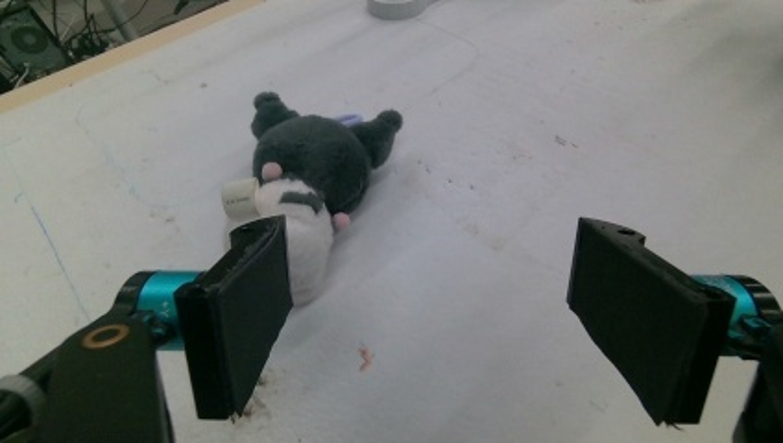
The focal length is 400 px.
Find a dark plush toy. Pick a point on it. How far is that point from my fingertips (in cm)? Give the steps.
Where the fingertips would meet: pixel (425, 248), depth ≈ 11.4 cm
Dark plush toy: pixel (327, 152), depth ≈ 20.2 cm
Ahead = object depth - fingertip depth = 20.2 - 11.4 = 8.8 cm
Right of the fingertips ≈ -4.2 cm
Down from the fingertips ≈ -4.3 cm
Distance = √(ahead² + right² + down²) = √(8.8² + (-4.2)² + (-4.3)²) = 10.7 cm
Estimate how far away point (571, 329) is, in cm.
18.9
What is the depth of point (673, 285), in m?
0.07
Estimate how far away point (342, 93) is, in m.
0.31
